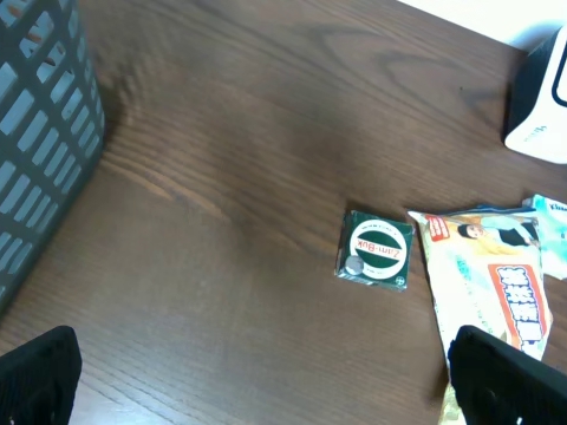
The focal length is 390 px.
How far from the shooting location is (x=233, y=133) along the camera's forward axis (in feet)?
1.320

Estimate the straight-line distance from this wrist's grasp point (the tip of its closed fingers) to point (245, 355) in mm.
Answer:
265

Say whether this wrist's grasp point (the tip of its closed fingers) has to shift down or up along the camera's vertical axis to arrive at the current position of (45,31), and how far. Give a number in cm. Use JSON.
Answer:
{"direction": "up", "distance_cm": 13.1}

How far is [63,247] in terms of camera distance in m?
0.340

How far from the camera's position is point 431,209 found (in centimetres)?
41.5

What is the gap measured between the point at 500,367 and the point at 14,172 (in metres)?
0.256

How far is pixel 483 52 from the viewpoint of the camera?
0.491 meters

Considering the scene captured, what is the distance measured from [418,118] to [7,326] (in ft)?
1.513

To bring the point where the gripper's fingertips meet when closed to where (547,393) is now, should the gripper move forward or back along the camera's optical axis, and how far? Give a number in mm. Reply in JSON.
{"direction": "back", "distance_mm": 30}

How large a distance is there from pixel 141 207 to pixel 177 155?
0.065m

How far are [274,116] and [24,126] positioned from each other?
25.4 cm

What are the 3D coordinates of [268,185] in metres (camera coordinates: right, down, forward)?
(-0.016, -0.027, 0.392)

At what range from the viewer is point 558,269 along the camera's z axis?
15.41 inches

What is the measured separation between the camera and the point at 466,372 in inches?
3.36

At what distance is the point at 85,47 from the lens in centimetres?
24.9

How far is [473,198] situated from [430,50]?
19.4 centimetres

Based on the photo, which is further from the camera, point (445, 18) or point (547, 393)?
point (445, 18)

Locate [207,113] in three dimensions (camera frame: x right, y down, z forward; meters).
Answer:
(-0.082, -0.105, 0.404)

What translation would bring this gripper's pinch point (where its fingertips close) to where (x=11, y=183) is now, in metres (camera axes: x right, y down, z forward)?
(-0.159, -0.052, 0.127)

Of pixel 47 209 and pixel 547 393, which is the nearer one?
pixel 547 393

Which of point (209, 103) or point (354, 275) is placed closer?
point (354, 275)

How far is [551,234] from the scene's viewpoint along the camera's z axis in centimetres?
39.2

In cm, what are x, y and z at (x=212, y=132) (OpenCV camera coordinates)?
(-7.5, -8.3, 39.9)

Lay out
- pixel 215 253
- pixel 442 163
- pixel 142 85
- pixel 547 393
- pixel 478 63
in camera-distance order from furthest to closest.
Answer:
pixel 478 63 → pixel 442 163 → pixel 142 85 → pixel 215 253 → pixel 547 393

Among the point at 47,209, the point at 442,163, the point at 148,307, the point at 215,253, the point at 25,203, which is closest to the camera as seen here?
the point at 25,203

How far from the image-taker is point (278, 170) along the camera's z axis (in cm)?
39.9

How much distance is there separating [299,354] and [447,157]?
0.269 metres
